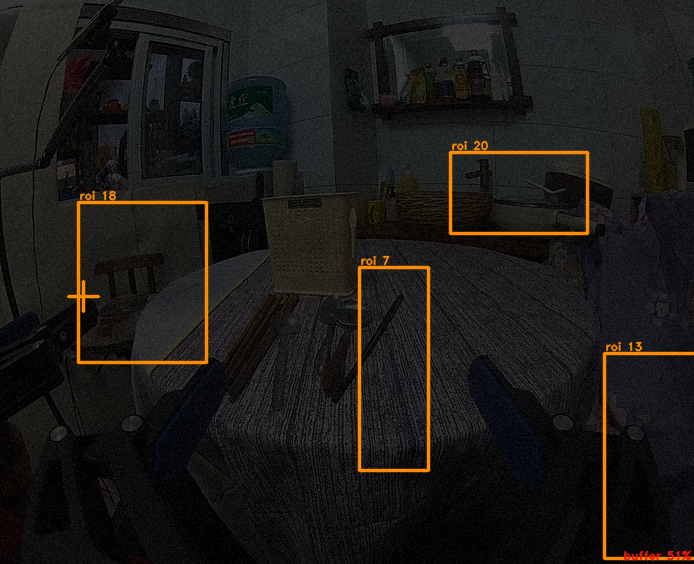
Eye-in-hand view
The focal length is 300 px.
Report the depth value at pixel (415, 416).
Maybe 20.3 cm.

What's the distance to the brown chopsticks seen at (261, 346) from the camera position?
Around 30.9 cm.

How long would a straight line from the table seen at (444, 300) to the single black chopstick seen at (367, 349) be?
They're about 17.6 cm apart.

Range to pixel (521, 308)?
Close to 37.0 cm.

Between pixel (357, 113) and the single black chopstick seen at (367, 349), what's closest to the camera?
The closer one is the single black chopstick seen at (367, 349).

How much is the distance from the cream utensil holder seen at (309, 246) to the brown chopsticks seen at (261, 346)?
Looks like 18.5 cm.

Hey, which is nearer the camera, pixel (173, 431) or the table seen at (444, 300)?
Pixel (173, 431), it seems.

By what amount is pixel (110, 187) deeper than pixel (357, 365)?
I'd say 62.1 cm.

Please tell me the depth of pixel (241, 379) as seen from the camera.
I'd estimate 25.4 cm.

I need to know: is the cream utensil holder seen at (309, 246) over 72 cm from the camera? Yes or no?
no

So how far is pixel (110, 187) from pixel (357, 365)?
Roughly 122.1 cm.

